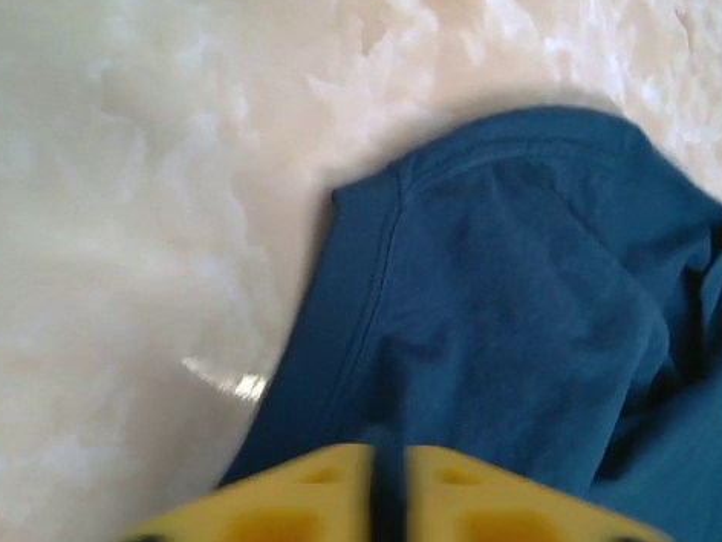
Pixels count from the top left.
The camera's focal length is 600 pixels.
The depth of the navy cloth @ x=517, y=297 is 208 millimetres.
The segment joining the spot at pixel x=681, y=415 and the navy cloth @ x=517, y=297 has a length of 128 millimetres.
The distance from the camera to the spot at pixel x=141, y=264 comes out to 150 millimetres.
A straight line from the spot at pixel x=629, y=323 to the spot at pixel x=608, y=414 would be 33 millimetres long.
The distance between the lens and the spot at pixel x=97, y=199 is 142 millimetres.
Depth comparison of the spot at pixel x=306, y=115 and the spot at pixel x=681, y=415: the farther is the spot at pixel x=681, y=415.
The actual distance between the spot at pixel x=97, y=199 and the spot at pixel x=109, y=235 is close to 9 millimetres.
